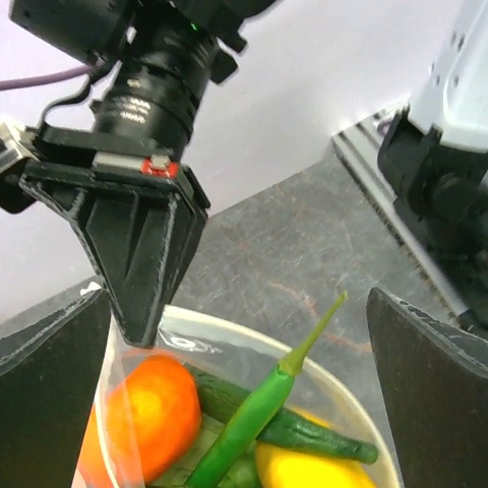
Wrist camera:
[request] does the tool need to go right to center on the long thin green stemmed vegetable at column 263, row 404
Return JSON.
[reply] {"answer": true}
